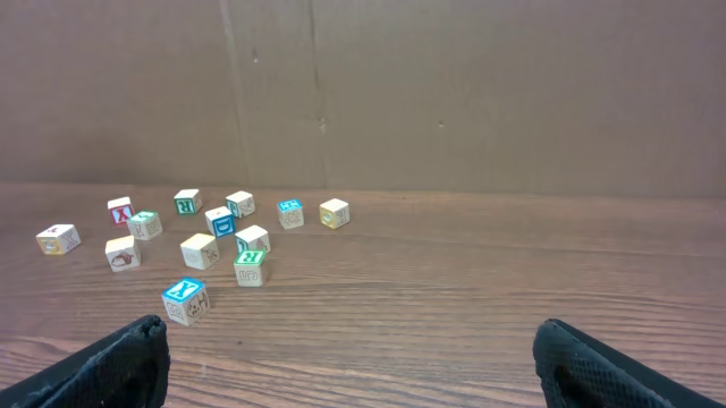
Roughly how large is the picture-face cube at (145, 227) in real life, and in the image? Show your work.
Real span ≈ 4.0 cm
Endpoints: (140, 212), (149, 239)
Span in the image = √((149 - 140)² + (239 - 212)²) = 28 px
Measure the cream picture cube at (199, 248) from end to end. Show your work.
Real span ≈ 4.5 cm
Endpoints: (194, 234), (206, 267)
Span in the image = √((206 - 194)² + (267 - 234)²) = 35 px
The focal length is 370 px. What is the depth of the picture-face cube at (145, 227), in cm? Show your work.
Depth = focal length × real span / span in the image = 370 × 4.0 / 28 = 52.9 cm
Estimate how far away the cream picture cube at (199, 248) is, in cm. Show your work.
Depth = focal length × real span / span in the image = 370 × 4.5 / 35 = 47.6 cm
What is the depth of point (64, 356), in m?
0.332
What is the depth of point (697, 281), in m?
0.393
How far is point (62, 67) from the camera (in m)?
0.654
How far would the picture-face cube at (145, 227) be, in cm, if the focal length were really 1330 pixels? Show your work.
Depth = focal length × real span / span in the image = 1330 × 4.0 / 28 = 190.0 cm
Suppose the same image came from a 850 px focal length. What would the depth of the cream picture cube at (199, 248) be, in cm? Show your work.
Depth = focal length × real span / span in the image = 850 × 4.5 / 35 = 109.3 cm
